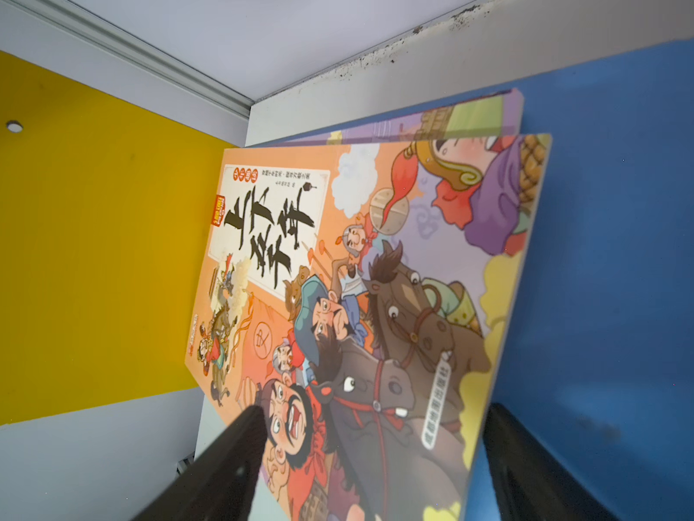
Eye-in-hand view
What is the depth value of the point at (492, 410)? Report lengths in inches. Round it. Answer in JSON. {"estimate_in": 3}
What is the depth value of the point at (424, 152)? Report lengths in inches. Round it. Answer in JSON. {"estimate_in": 4}
What is the depth value of the point at (318, 103)? Report lengths in inches. Round it. Answer in JSON. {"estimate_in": 18}
What is the depth value of the point at (578, 368)? Report lengths in inches. Round it. Answer in JSON. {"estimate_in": 3}
What is the depth value of the point at (363, 224)? Report lengths in inches. Round it. Answer in JSON. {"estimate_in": 5}
What is the depth value of the point at (497, 120)? Report lengths in inches. Round it. Answer in JSON. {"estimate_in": 4}
